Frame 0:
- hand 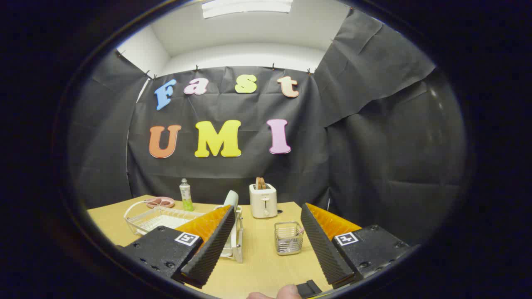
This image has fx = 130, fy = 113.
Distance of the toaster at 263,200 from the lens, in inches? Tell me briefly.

Approximately 22.7 inches.

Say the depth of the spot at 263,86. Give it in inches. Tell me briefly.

Approximately 43.0 inches.

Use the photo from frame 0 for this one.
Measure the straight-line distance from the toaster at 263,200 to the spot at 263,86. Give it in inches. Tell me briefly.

Somewhere around 42.9 inches.

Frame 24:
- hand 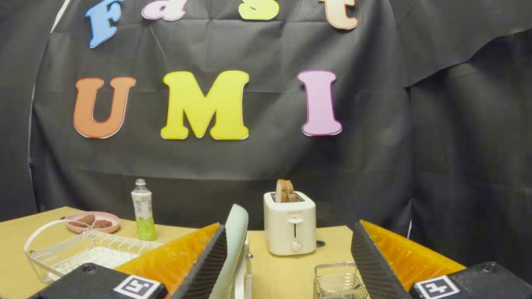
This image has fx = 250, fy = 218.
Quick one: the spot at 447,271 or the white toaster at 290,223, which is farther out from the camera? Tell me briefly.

The white toaster at 290,223 is further.

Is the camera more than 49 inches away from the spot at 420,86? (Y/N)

N.

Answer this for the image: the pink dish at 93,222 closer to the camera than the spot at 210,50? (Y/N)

Y.

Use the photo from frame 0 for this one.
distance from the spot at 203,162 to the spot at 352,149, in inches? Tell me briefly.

Approximately 40.0 inches.

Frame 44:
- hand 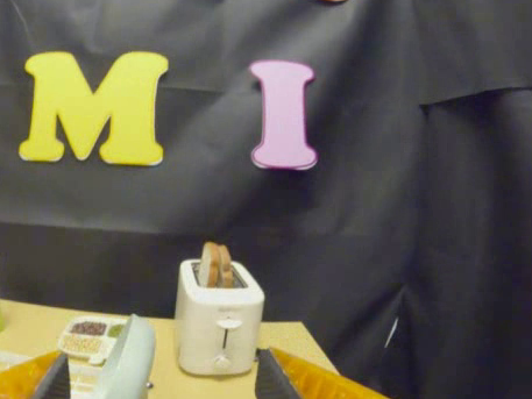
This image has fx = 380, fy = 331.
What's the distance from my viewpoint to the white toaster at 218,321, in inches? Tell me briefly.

It's roughly 20.9 inches from the lens.

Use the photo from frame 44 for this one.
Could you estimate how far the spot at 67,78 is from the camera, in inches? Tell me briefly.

30.0 inches.

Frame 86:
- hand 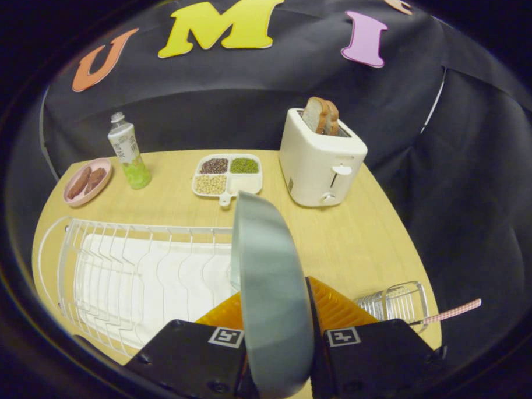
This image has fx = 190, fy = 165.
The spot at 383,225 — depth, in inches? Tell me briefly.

14.9 inches, roughly.

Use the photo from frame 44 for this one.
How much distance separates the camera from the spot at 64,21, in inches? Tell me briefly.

29.1 inches.

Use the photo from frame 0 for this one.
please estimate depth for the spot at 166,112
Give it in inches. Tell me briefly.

Depth: 33.0 inches.

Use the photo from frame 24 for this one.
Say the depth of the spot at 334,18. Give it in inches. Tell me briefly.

The depth is 40.7 inches.

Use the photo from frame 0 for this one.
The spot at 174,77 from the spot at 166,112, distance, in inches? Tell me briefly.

My estimate is 19.1 inches.

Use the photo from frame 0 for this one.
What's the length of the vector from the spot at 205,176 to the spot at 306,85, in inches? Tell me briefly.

Somewhere around 51.2 inches.

